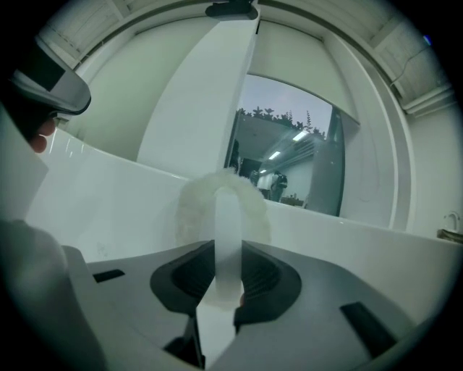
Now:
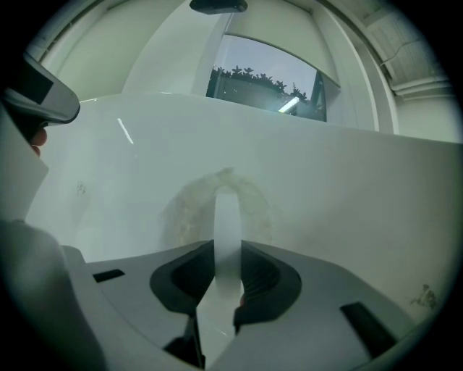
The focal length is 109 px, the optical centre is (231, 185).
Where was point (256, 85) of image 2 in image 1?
[275, 124]
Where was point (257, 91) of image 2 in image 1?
[277, 132]
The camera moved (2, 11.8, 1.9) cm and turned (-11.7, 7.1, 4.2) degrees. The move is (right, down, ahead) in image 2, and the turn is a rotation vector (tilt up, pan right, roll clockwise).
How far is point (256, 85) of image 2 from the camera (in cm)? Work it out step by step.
Match in image 1: (275, 124)
Lens distortion: too large to triangulate
Estimated depth ≈ 55.9 cm
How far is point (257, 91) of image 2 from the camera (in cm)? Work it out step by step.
Match in image 1: (277, 132)
Lens distortion: too large to triangulate
Estimated depth ≈ 57.5 cm
